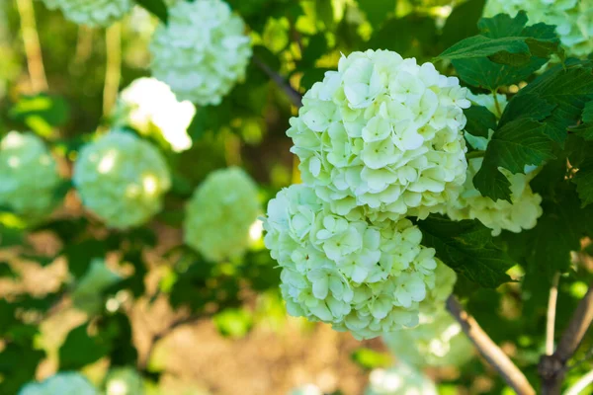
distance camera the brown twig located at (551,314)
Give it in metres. 0.513
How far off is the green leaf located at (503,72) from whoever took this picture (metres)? 0.432
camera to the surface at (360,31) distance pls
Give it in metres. 0.613
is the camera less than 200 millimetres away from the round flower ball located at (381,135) No
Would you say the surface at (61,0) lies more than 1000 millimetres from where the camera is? No
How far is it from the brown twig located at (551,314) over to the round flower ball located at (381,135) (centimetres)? 18.5
